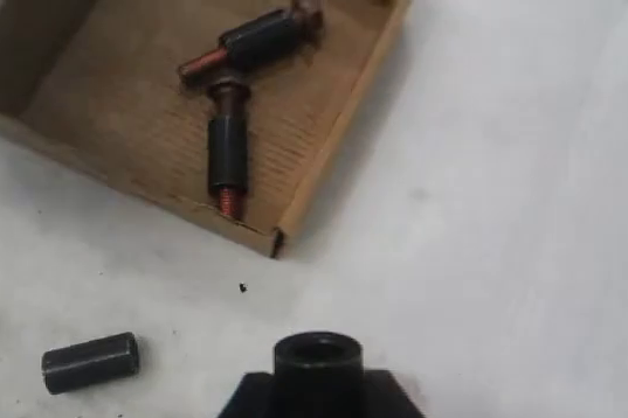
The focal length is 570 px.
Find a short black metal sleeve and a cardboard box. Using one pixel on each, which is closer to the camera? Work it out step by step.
Short black metal sleeve: at (101, 361), depth: about 22.7 cm
Cardboard box: at (73, 78), depth: about 27.5 cm
Depths: 22.7 < 27.5
Closer to the camera: short black metal sleeve
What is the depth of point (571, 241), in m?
0.279
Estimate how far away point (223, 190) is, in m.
0.255
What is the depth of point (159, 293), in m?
0.254
